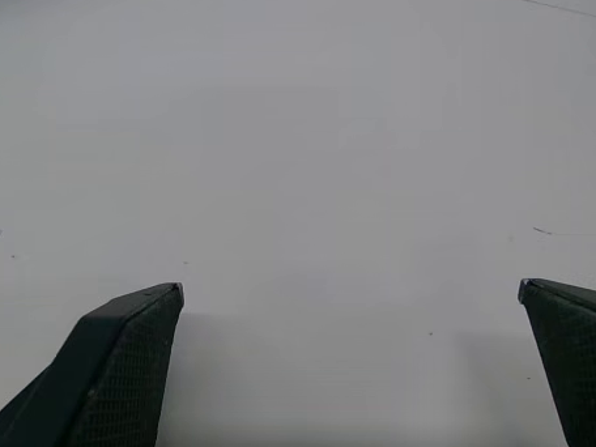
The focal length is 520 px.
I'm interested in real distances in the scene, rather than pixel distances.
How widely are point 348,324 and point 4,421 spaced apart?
0.251ft

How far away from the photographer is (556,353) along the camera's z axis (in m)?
0.09

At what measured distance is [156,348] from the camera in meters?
0.08

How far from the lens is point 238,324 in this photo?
0.377 feet

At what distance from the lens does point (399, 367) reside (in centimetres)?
11.6

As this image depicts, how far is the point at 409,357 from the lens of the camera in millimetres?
118

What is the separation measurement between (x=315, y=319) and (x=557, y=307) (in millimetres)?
53

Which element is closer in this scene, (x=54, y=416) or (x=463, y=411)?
(x=54, y=416)

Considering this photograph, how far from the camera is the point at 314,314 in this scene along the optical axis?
121 millimetres

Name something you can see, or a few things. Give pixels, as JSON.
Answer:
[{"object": "pale table", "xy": [320, 120]}]

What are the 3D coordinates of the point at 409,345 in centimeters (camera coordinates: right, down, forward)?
(2.6, 2.9, 11.9)

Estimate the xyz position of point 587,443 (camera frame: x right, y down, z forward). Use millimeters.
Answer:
(44, 34, 76)

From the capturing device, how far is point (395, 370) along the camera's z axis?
115mm

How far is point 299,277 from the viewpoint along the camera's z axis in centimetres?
12.7

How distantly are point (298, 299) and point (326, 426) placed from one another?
3.1 cm

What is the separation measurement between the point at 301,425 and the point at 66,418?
0.185ft

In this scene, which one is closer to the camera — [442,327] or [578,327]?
[578,327]
